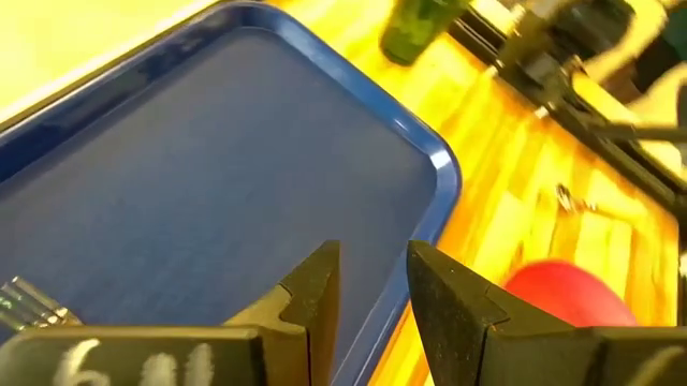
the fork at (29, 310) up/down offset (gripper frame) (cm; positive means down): 11
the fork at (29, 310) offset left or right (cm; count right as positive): -24
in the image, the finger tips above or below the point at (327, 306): above
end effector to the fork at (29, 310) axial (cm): 11
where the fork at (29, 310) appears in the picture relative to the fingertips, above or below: below
